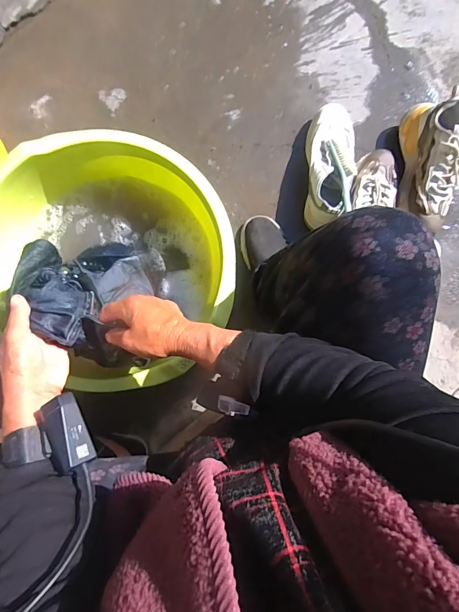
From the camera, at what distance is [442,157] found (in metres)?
0.680

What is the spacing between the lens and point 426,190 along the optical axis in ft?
2.294

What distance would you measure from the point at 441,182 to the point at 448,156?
48 mm

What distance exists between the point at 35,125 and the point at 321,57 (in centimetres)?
65.1

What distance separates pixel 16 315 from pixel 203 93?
63.2cm

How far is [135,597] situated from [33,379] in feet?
0.801

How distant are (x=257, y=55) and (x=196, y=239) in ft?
1.524

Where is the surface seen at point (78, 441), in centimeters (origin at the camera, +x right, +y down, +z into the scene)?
(-14.5, 13.0, 33.7)

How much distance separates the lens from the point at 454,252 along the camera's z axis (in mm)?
783

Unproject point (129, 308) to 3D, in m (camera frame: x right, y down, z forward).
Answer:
(-0.117, 0.003, 0.409)

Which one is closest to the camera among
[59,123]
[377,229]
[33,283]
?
[377,229]

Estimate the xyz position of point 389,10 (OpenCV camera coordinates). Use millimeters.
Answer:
(370, -681, 809)

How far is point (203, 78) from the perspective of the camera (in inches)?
30.32

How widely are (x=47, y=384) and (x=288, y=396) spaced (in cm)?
26.3

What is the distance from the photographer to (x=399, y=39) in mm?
812

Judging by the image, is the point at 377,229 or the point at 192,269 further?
the point at 192,269

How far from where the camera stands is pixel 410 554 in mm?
154

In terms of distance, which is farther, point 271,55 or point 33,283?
point 271,55

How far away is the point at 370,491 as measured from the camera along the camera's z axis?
0.654ft

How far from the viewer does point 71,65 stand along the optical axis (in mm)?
763

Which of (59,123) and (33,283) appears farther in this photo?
(59,123)

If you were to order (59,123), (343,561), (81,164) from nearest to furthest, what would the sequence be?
(343,561) → (81,164) → (59,123)

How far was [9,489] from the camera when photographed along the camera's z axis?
324mm
